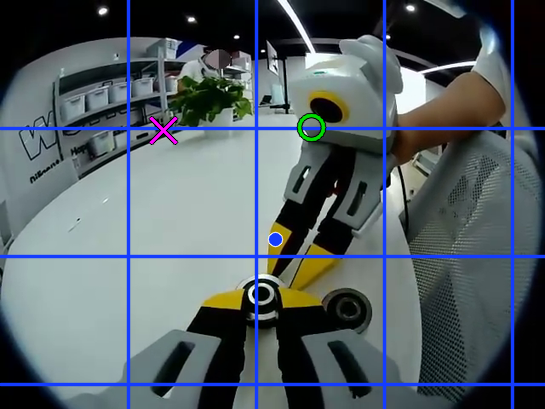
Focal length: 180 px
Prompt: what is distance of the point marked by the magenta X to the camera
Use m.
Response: 2.000

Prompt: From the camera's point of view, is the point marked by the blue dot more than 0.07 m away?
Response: Yes.

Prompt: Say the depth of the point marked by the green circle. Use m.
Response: 0.125

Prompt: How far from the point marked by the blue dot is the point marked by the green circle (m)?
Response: 0.095

